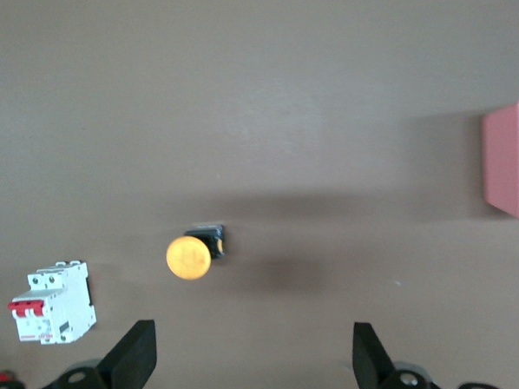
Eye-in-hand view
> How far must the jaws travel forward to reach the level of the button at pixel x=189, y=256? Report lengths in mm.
132
